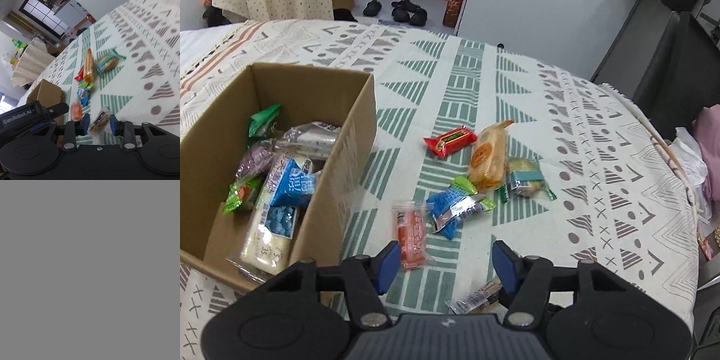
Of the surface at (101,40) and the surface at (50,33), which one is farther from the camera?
surface at (50,33)
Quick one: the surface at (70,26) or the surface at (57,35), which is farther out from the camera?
surface at (57,35)
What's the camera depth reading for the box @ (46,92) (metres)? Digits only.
0.3
